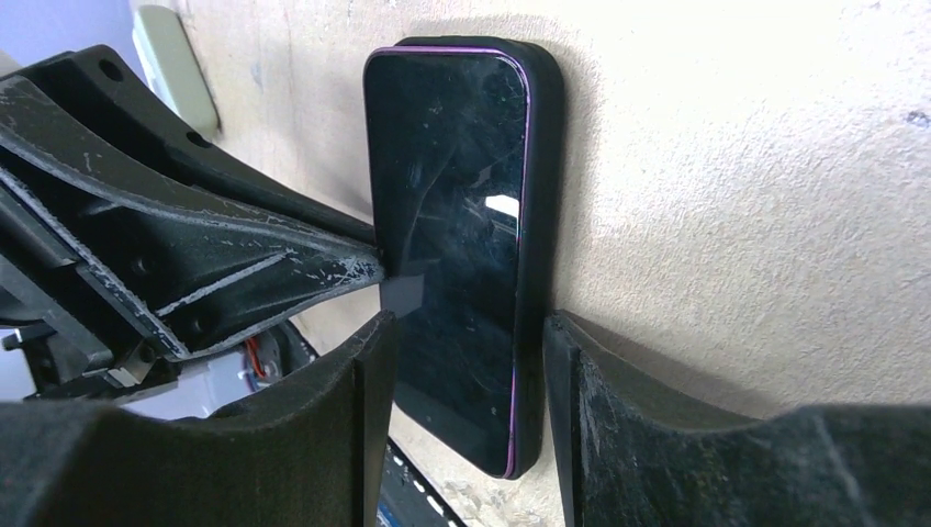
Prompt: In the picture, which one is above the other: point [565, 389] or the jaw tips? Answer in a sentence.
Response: In the picture, the jaw tips are above point [565, 389].

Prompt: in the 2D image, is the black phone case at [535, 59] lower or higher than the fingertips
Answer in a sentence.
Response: The black phone case at [535, 59] is higher in the 2D image.

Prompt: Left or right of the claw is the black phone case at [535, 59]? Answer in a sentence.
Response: The lateral correction needed for the black phone case is to the right.

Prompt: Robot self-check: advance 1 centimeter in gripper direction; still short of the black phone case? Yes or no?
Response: yes

